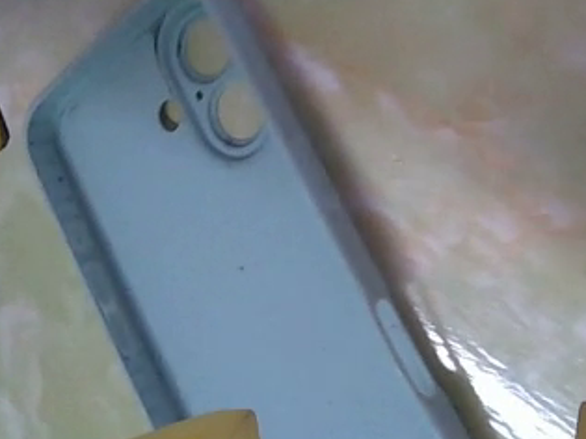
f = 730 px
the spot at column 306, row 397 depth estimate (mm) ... 175
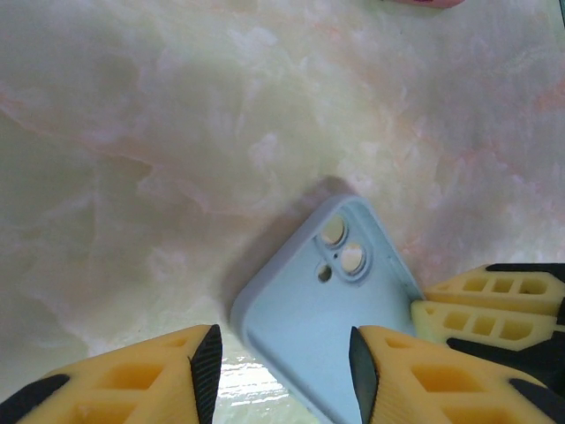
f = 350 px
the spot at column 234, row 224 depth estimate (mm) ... 126
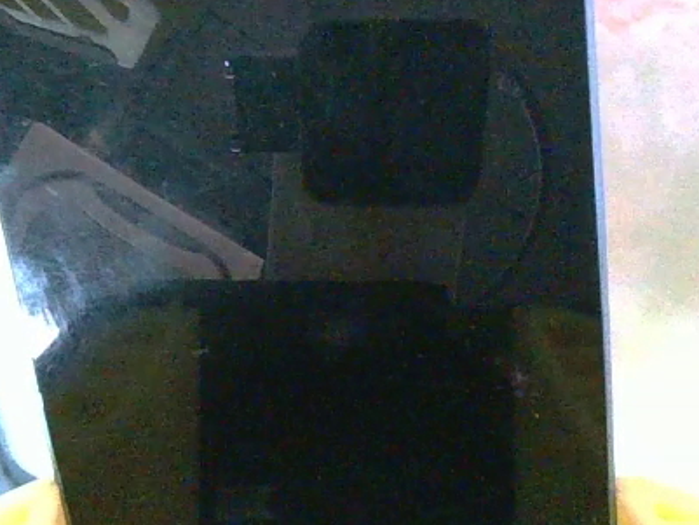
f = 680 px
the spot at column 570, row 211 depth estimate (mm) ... 78
